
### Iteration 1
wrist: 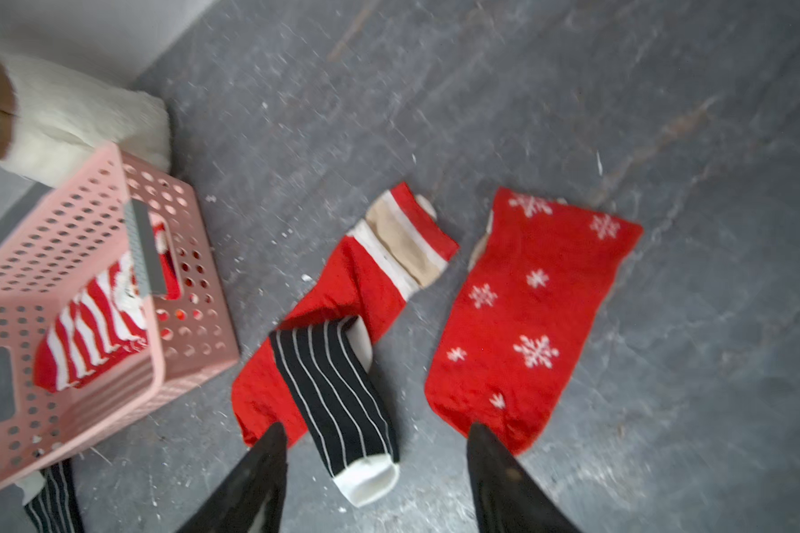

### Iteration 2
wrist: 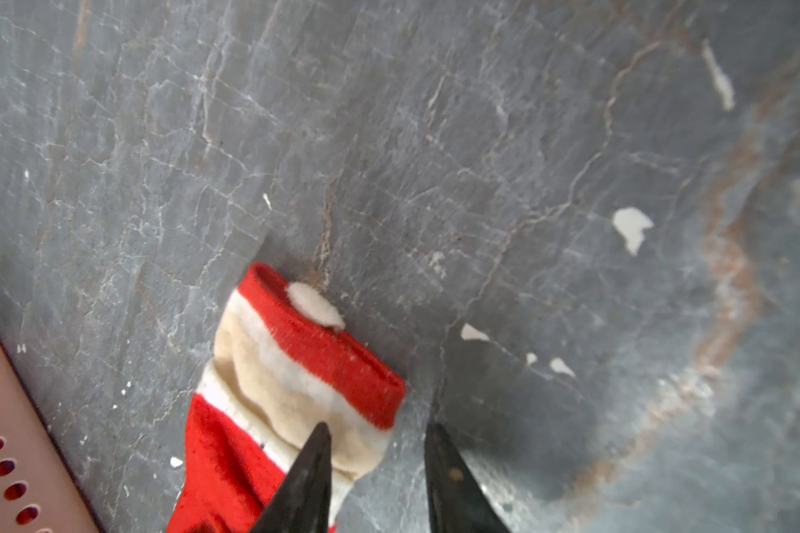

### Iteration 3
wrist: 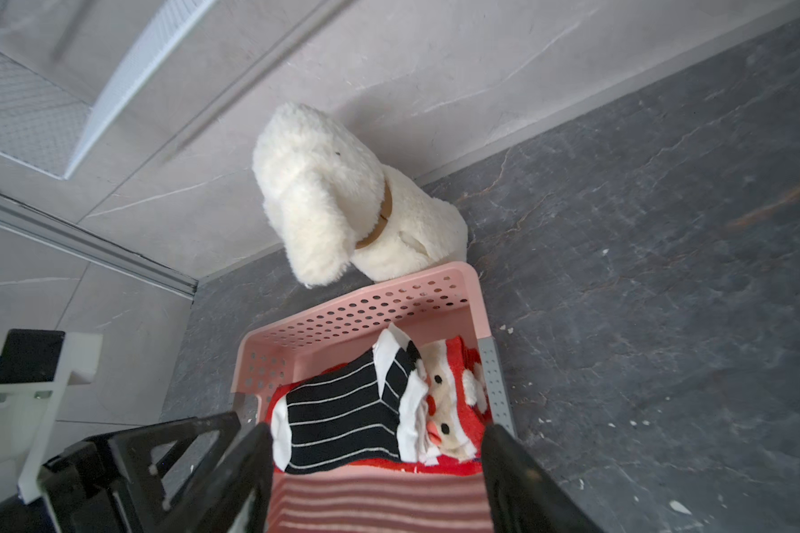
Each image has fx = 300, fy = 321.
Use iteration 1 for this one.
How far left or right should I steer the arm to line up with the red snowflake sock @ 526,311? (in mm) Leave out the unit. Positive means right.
88
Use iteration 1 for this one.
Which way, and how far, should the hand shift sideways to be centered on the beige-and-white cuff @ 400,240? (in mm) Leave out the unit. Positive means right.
13
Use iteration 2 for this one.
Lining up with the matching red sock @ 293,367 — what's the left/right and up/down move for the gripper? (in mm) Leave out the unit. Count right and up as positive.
(-31, 14)
